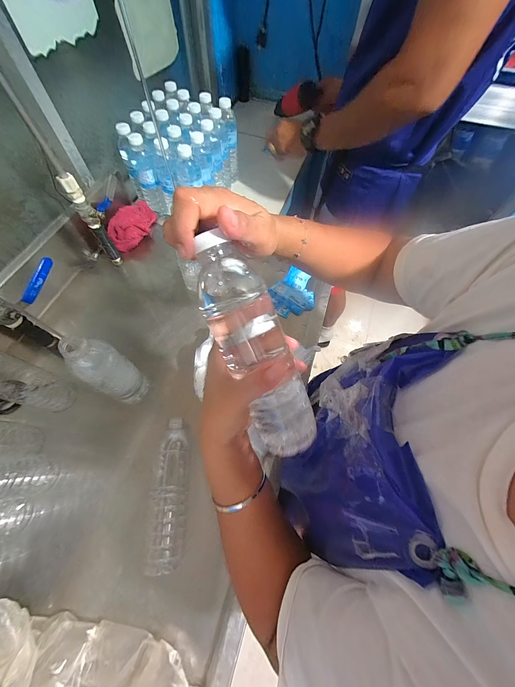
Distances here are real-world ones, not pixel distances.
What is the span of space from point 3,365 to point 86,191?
489mm

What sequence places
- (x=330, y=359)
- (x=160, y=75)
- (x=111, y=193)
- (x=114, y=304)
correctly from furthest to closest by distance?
(x=330, y=359) > (x=160, y=75) > (x=114, y=304) > (x=111, y=193)

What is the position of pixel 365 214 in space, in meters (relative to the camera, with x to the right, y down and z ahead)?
(0.338, -0.406, 0.770)

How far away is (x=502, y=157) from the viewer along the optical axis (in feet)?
3.282

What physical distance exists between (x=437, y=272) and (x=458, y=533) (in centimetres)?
23.3

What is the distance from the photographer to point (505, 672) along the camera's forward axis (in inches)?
4.09

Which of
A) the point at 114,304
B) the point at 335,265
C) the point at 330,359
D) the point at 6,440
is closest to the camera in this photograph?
the point at 335,265

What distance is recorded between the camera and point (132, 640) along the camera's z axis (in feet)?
1.080

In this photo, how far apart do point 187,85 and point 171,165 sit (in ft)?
2.166

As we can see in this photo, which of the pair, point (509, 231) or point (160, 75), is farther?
point (160, 75)

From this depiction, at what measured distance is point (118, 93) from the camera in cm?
60.3

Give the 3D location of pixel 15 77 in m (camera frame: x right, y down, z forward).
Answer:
(-0.432, -0.474, 0.437)

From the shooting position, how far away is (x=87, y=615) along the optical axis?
0.341m

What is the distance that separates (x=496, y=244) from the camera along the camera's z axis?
0.213m

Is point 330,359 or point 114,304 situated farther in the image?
point 330,359

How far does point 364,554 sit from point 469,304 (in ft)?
0.727

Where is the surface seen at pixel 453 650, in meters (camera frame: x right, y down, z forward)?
(0.093, 0.146, 0.116)

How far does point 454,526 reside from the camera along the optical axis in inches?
5.50

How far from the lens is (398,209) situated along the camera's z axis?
779mm

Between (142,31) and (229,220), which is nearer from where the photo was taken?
(229,220)

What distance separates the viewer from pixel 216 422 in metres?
0.209

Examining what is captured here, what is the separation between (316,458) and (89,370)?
312 millimetres

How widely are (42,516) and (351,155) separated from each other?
98.5cm
